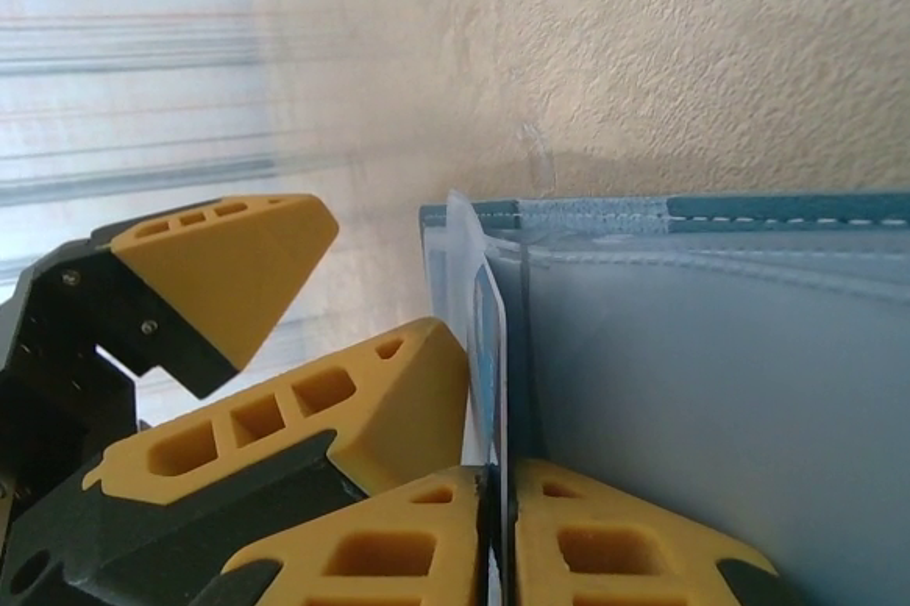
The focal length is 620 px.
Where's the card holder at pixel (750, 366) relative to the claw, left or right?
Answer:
Right
